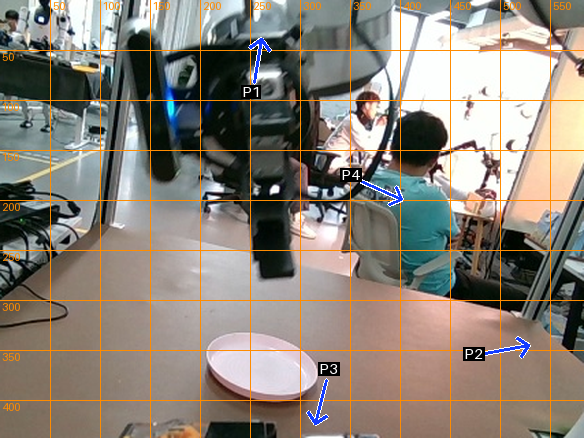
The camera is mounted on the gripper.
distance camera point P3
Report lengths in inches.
About 30.5 in
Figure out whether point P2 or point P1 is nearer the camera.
Point P1
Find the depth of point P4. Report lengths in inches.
About 87.9 in
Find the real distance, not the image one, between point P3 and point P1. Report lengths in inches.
About 23.7 in
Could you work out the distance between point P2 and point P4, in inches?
About 40.1 in
